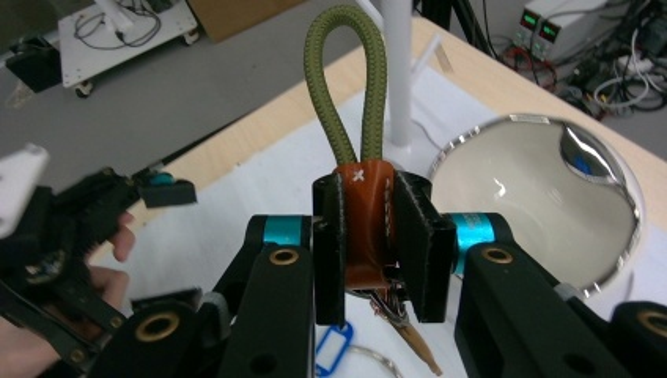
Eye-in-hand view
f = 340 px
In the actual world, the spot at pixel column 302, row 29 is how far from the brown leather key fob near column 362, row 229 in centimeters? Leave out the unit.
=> 161.6
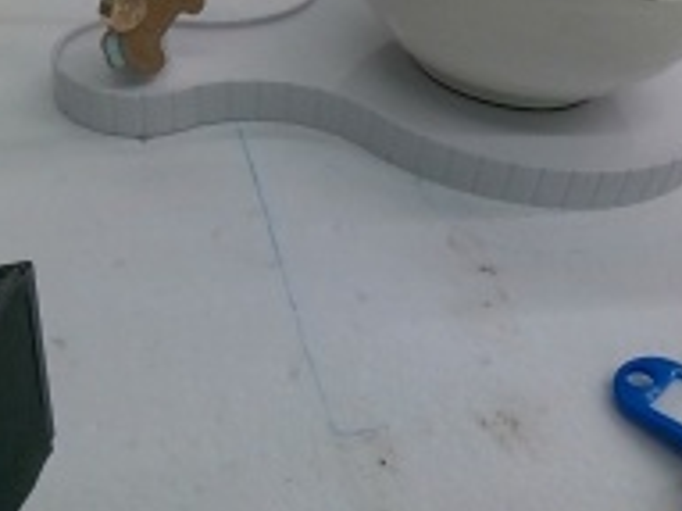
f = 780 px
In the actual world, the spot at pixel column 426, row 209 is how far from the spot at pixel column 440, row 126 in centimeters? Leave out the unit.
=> 3.0
